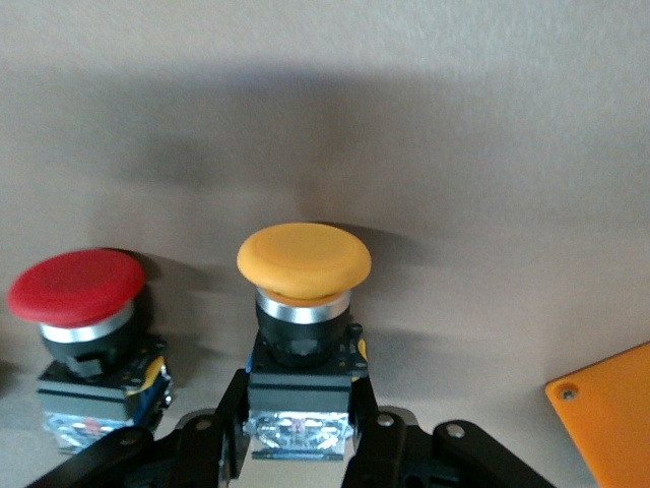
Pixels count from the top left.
Question: Range to the yellow button at pixel (303, 259)? Measure in millimetres.
Answer: Roughly 110 millimetres from the viewpoint.

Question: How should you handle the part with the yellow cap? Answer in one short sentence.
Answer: Hold it gently by its base so you don't press the cap or crack the clear section.

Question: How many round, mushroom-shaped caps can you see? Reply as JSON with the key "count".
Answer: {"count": 2}

Question: If I'm looking through this camera, how far away is the spot at (271, 240)? Measure in millimetres.
Answer: I'd estimate 117 millimetres.

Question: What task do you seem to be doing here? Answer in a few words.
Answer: Grasping a push button

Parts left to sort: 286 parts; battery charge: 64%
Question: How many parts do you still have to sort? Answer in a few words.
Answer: 286 parts

Question: Looking at this photo, what's the depth of the spot at (469, 72)? Measure in millimetres.
Answer: The depth is 110 millimetres.

